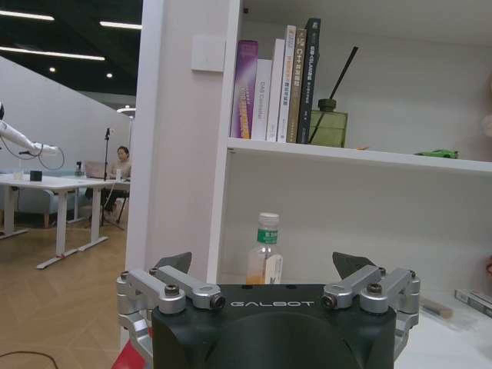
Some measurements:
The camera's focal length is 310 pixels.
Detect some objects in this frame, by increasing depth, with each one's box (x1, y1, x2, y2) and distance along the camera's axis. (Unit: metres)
white table: [394, 293, 492, 369], 0.582 m
clear plastic bottle: [246, 213, 283, 284], 0.589 m
white book: [277, 25, 296, 143], 0.601 m
black book: [297, 18, 321, 144], 0.601 m
brown book: [287, 28, 307, 143], 0.604 m
white book: [267, 39, 285, 141], 0.610 m
purple book: [231, 41, 258, 139], 0.611 m
white book: [251, 59, 272, 141], 0.614 m
green toy car: [415, 149, 458, 159], 0.636 m
green glass diffuser bottle: [309, 98, 347, 148], 0.681 m
laptop: [85, 161, 105, 178], 4.177 m
white table: [62, 175, 131, 224], 4.210 m

